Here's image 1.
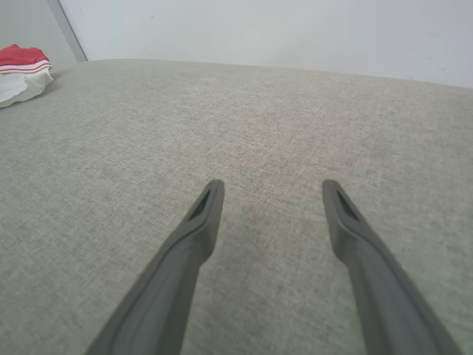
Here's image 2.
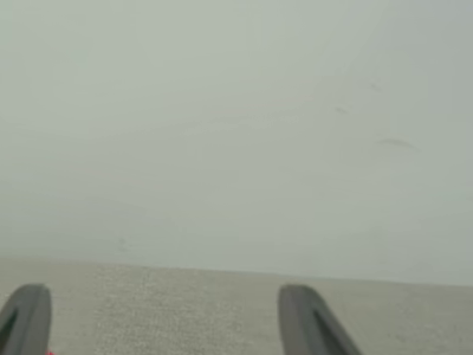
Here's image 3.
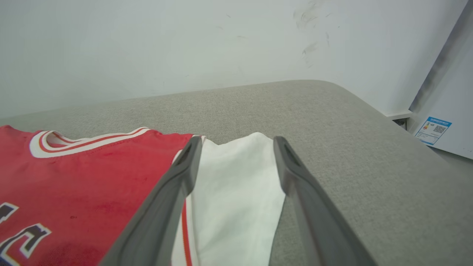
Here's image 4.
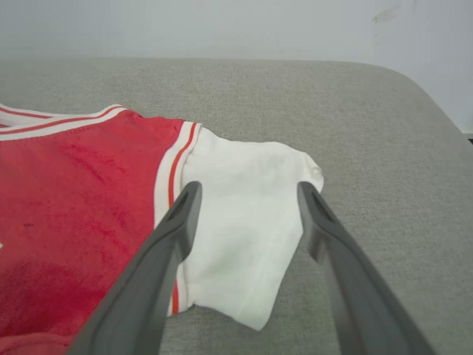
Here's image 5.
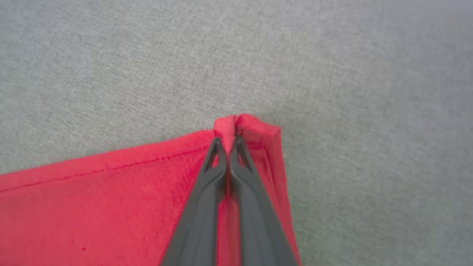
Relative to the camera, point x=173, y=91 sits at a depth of 15.0 cm.
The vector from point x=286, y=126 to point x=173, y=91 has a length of 8.5 cm.
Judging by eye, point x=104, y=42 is 15.7 cm from the camera.
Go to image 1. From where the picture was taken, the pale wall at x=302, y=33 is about 42.0 cm away.
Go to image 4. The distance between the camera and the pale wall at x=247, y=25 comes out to 44.8 cm.
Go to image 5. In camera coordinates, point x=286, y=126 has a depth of 14.6 cm.
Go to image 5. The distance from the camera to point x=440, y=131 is 14.9 cm.
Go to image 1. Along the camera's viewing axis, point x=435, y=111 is 15.9 cm out.
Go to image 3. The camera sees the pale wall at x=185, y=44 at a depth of 46.7 cm.
